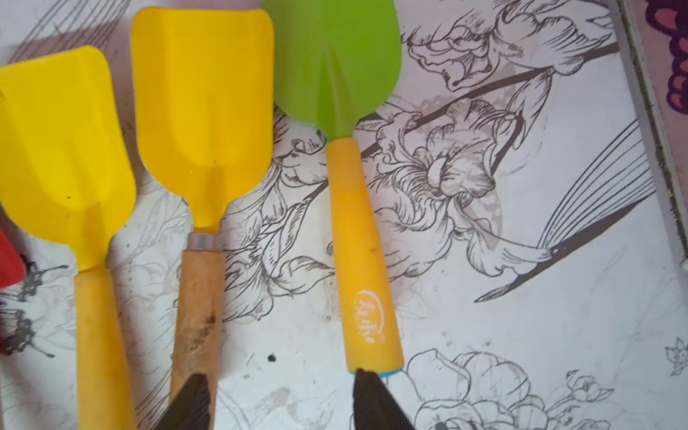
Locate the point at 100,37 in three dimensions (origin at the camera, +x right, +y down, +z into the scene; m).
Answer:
(-0.131, -0.089, 0.166)

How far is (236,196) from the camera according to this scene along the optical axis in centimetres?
17.6

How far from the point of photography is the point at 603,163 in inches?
8.33

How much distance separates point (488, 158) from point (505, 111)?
2.5cm

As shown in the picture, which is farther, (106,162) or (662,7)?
(662,7)

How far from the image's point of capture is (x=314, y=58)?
0.581 feet

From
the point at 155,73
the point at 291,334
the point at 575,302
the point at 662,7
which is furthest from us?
the point at 662,7

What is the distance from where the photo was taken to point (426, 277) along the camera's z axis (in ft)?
0.656

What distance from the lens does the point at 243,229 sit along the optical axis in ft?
0.601

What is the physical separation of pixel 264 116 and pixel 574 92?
16.4 centimetres

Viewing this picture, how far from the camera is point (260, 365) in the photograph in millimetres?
188

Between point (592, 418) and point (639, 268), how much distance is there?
77mm

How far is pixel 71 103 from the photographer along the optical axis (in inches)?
5.84

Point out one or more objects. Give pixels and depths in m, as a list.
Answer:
- green shovel (332, 17): 0.176 m
- yellow shovel (201, 103): 0.168 m

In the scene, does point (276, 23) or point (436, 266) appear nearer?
point (276, 23)

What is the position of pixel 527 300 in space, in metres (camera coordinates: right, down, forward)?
(0.094, 0.041, 0.209)

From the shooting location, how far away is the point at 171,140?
16.7cm

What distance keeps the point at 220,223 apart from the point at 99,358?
82 mm
